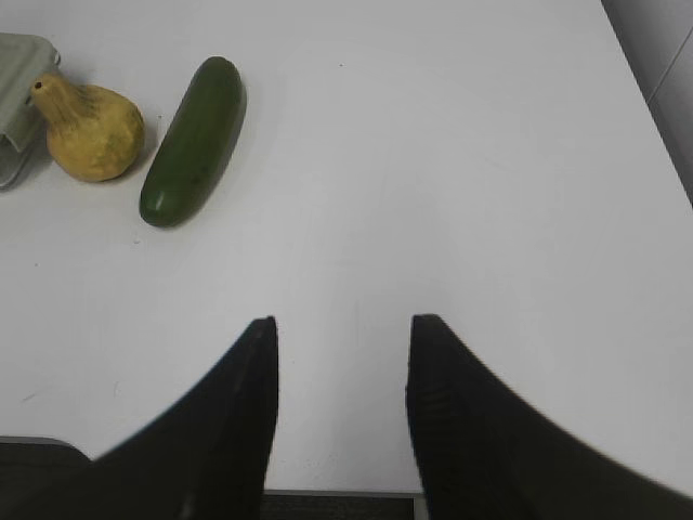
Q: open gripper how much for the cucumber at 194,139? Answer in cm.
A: 5.5 cm
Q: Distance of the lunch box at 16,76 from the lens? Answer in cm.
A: 41.6 cm
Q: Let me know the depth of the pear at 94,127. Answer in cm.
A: 39.6 cm
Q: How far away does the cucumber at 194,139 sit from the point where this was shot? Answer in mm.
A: 417 mm
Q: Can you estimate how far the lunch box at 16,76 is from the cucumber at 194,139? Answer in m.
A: 0.145 m
